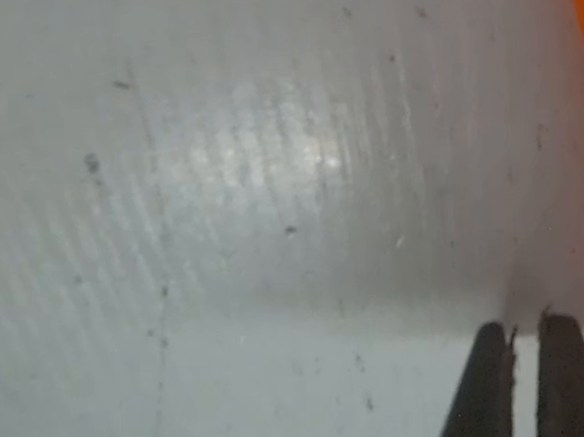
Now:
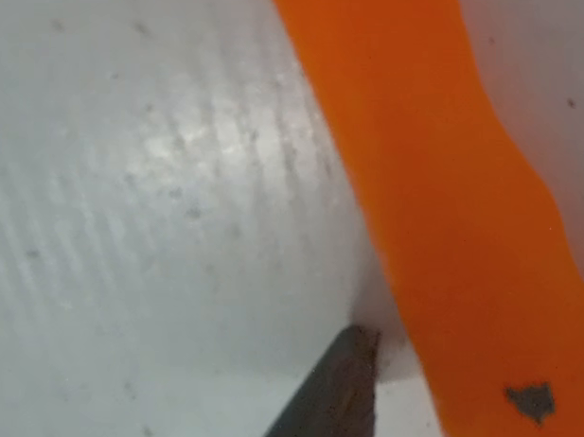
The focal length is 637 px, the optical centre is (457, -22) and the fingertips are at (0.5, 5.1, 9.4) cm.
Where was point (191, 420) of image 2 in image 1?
[412, 392]
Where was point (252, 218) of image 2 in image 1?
[498, 194]
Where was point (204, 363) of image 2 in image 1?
[433, 336]
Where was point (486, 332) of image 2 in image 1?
out of view
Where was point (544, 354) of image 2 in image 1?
out of view
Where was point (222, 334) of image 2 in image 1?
[453, 308]
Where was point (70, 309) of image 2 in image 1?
[317, 284]
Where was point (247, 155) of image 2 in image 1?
[501, 135]
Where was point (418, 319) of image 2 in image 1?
out of view
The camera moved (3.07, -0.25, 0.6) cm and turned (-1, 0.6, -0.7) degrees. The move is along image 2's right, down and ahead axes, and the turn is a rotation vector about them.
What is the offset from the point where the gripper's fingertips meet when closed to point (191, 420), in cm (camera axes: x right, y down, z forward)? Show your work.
In image 1: (412, 392)
Lens distortion: small
With the camera's turn undone = (412, 392) rotated by (1, -0.6, 0.7) degrees = (401, 376)
Shift in x = 401 - 191 = 210 px
Pixels from centre = 401 - 457 = -56 px
Depth = (focal length · move right - pixels from centre · move ahead) / shift = (637 · 3.07 - (-56) · 0.6) / 210 = (1955.59 - (-33.6)) / 210 = 1989.19 / 210 = 9.5 cm
Right of the camera ≈ -4.0 cm
Down from the camera ≈ 6.2 cm
From the fingertips = (right, down, depth) - fingertips = (-4.0, 6.2, 9.5) - (0.5, 5.1, 9.4) = (-4.5, 1.1, 0.1) cm
Between the fingers? maybe
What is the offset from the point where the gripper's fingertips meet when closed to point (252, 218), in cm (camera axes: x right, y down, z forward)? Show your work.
In image 1: (498, 194)
Lens distortion: small
With the camera's turn undone = (498, 194) rotated by (1, -0.6, 0.7) degrees = (489, 182)
Shift in x = 489 - 252 = 237 px
Pixels from centre = 489 - 457 = 32 px
Depth = (focal length · move right - pixels from centre · move ahead) / shift = (637 · 3.07 - 32 · 0.6) / 237 = (1955.59 - 19.2) / 237 = 1936.39 / 237 = 8.2 cm
Right of the camera ≈ -2.6 cm
Down from the camera ≈ 2.9 cm
From the fingertips = (right, down, depth) - fingertips = (-2.6, 2.9, 8.2) - (0.5, 5.1, 9.4) = (-3.1, -2.2, -1.2) cm
Between the fingers? no
